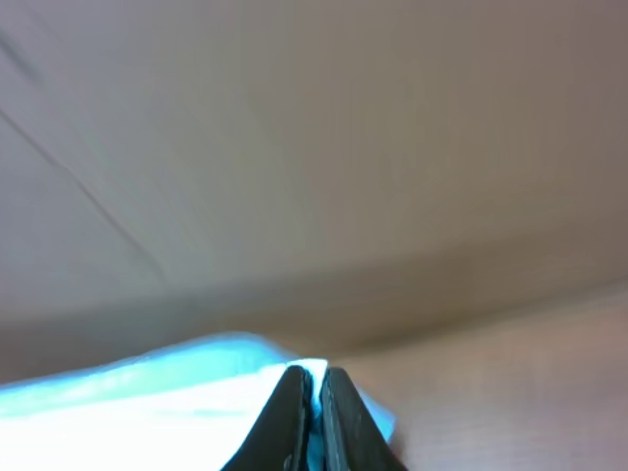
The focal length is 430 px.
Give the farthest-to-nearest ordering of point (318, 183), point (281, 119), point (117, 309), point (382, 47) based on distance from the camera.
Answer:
point (117, 309) > point (318, 183) > point (281, 119) > point (382, 47)

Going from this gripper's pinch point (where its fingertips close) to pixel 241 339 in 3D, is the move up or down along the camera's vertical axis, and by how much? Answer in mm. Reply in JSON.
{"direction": "down", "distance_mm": 116}

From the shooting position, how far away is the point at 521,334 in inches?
24.59

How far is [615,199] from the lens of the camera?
1.550 ft

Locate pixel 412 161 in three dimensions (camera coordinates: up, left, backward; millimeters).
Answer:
(75, -100, -427)

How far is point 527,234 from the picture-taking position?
503 millimetres

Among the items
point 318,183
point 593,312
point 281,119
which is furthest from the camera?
point 593,312

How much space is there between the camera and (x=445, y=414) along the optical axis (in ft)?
1.915

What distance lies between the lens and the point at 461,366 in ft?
2.058

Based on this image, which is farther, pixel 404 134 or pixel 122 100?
pixel 404 134

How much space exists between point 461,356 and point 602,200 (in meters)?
0.296

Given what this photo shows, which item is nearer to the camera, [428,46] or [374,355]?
[428,46]

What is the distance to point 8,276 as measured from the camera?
1.664ft

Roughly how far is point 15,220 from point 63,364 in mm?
280

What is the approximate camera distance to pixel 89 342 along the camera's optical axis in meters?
0.599

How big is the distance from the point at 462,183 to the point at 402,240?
0.096 metres

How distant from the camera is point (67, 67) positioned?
1.149ft

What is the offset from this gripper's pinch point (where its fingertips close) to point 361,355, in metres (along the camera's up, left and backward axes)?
(-0.151, -0.074, -0.563)

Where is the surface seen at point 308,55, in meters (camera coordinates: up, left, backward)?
(0.150, 0.005, -0.353)

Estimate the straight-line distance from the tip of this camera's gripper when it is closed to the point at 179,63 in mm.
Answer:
332

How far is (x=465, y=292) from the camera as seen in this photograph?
0.569 meters

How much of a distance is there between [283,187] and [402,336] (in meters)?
0.319

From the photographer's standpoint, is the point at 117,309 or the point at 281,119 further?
the point at 117,309

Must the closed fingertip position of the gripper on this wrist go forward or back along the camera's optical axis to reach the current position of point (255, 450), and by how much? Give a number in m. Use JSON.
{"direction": "back", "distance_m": 0.036}

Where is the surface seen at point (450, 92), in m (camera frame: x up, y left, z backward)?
(0.129, -0.123, -0.380)

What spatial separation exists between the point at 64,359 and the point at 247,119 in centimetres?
48.3

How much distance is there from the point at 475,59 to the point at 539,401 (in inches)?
17.58
